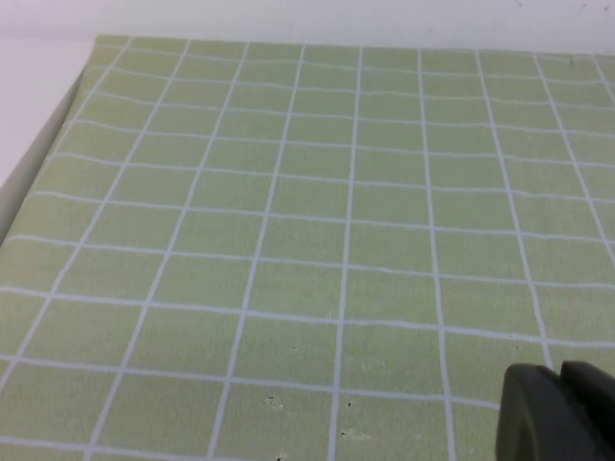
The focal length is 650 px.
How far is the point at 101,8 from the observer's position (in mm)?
631

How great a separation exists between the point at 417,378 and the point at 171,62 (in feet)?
1.27

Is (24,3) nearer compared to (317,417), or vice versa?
(317,417)

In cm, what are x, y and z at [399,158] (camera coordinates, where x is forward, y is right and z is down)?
(49.5, 6.9, -5.4)

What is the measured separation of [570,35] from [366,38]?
7.48 inches

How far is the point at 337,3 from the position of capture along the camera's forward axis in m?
0.62

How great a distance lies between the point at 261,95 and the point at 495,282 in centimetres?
26.6

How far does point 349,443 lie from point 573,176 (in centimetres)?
28.3

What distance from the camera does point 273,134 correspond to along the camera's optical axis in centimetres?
51.4

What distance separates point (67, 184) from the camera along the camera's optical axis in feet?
1.49

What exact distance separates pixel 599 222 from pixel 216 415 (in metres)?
0.29

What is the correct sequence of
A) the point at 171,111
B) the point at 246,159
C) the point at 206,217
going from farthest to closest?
the point at 171,111, the point at 246,159, the point at 206,217

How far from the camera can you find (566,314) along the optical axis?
1.239 ft

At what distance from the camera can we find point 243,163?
1.587ft

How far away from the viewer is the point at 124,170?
47.2 centimetres

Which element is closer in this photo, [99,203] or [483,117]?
[99,203]

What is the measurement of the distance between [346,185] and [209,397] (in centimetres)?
19.9

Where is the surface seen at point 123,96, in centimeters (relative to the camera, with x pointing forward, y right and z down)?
(54.9, -15.2, -11.1)

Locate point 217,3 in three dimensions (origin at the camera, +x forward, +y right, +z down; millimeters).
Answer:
(625, -84, -213)

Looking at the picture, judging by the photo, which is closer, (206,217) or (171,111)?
(206,217)

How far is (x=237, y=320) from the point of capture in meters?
0.37

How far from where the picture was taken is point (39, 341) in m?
0.35

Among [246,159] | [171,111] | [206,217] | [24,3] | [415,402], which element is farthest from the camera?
[24,3]
